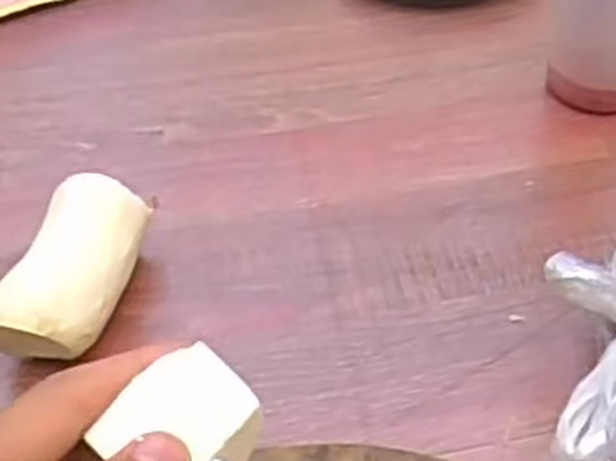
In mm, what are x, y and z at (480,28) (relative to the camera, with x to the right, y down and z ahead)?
(86, -101, 499)

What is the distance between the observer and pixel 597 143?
438 millimetres

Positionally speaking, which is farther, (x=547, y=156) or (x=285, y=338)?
(x=547, y=156)

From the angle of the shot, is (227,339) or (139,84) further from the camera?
(139,84)

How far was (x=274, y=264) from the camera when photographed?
0.397m

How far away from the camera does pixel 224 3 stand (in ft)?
1.733

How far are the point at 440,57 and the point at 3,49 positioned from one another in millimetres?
217

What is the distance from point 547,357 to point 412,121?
0.467 ft

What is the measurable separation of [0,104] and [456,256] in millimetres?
228

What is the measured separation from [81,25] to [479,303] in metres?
0.263

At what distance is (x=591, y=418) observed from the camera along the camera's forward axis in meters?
0.293

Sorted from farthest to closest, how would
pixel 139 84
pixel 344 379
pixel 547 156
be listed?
pixel 139 84 → pixel 547 156 → pixel 344 379

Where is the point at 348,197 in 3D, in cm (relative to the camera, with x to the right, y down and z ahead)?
(1.7, -1.4, 42.1)

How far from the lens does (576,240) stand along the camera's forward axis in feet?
1.300

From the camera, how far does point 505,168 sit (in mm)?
430

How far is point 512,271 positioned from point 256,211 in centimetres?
10.7

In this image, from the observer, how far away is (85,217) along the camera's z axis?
370 millimetres

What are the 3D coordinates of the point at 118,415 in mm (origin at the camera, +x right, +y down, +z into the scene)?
(-47, 46, 260)

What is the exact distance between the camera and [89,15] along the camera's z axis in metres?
0.526

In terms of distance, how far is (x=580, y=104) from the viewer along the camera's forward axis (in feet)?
1.482

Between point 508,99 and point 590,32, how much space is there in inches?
1.97

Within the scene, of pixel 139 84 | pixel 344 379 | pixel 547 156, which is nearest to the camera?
pixel 344 379
